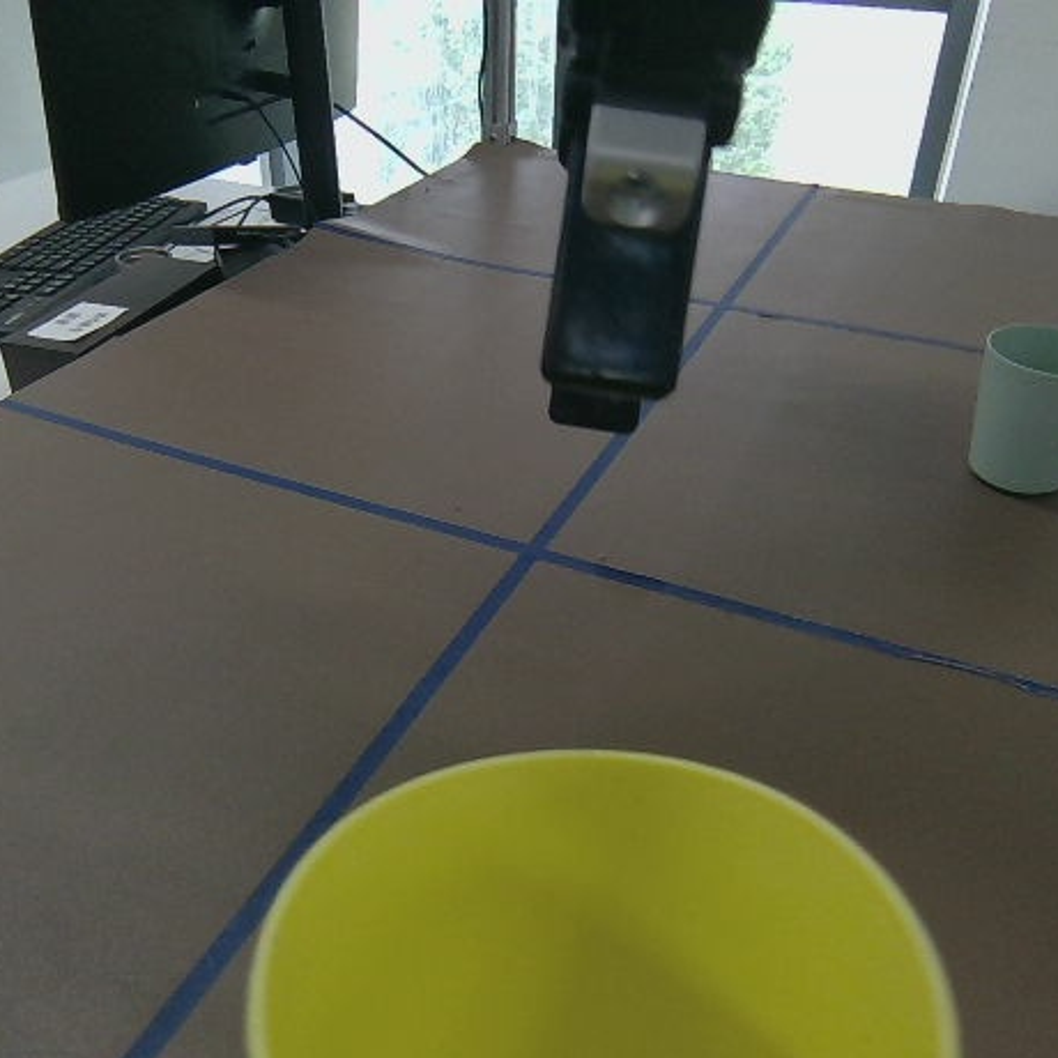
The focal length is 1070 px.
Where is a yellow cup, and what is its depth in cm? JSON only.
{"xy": [548, 925], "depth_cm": 14.5}
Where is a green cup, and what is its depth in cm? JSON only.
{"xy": [1047, 378], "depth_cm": 60.3}
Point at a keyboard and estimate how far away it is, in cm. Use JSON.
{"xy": [67, 258], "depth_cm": 113.4}
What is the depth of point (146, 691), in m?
0.495
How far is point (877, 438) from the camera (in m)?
0.706
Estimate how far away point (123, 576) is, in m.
0.568
